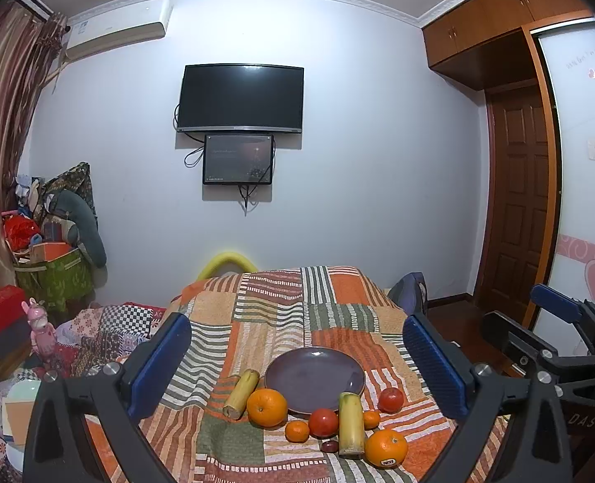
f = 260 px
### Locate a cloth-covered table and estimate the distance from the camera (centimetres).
(280,302), 74cm

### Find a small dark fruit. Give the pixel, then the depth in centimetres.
(330,445), 28cm

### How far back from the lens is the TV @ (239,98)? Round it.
127cm.

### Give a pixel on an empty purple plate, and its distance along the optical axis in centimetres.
(313,378), 45cm

